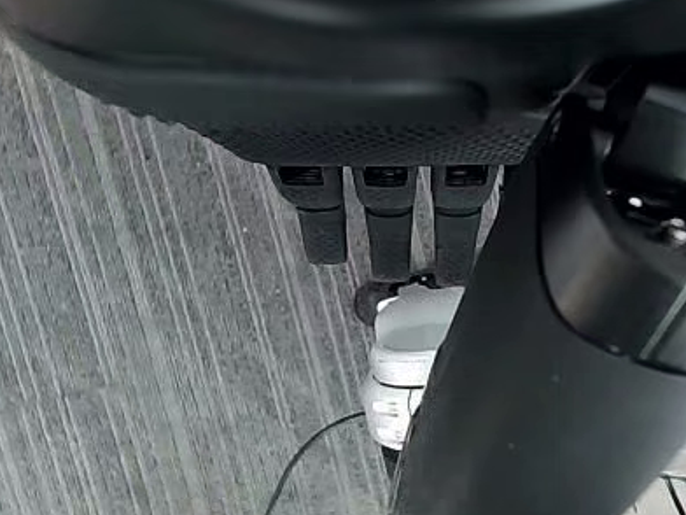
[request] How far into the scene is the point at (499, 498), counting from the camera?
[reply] Looks like 8.3 cm.
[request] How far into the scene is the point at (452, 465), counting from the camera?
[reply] Looks like 8.7 cm.
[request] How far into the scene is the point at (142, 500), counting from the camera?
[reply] Looks like 68.0 cm.
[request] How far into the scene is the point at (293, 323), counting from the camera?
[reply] Looks like 65.4 cm.
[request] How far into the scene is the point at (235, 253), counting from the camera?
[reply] Looks like 65.1 cm.
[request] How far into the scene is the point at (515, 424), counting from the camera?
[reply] Looks like 7.5 cm.
